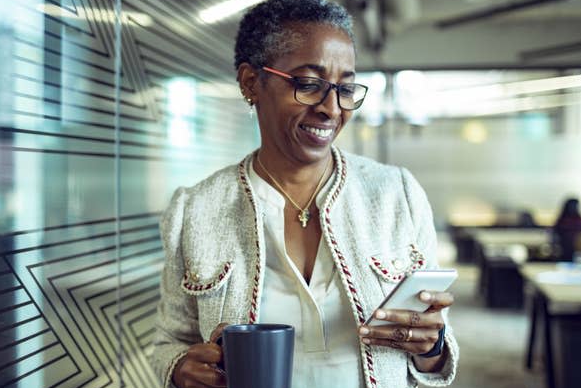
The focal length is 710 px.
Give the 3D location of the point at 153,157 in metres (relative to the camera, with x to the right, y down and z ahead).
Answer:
(-0.44, -0.12, 2.27)

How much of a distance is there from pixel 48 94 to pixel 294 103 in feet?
1.77

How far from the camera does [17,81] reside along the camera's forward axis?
1.33 metres

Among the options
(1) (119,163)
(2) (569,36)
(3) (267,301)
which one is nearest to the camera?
(3) (267,301)

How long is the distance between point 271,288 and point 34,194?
0.51 metres

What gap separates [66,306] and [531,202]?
34.3ft

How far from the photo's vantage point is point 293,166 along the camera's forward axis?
1.36 meters

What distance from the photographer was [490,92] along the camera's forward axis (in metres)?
12.0

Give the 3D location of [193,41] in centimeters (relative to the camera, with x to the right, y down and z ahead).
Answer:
(-38, -60, 277)

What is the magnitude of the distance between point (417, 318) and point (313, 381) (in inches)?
9.4

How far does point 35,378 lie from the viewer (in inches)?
54.3

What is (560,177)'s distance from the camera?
11019 mm

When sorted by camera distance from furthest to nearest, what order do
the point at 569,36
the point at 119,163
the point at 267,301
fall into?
1. the point at 569,36
2. the point at 119,163
3. the point at 267,301

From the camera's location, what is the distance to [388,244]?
1317 millimetres

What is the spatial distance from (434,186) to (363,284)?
1036 cm

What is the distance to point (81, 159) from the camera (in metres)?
1.66

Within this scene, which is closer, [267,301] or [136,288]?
[267,301]

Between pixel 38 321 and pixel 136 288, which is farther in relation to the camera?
pixel 136 288

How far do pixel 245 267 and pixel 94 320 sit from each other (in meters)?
0.62

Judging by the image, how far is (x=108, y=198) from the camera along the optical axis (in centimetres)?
186

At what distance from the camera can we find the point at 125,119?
1.99 meters

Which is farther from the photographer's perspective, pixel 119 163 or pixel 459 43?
pixel 459 43

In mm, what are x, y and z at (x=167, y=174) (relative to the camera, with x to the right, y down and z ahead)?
(-416, -66, 2413)
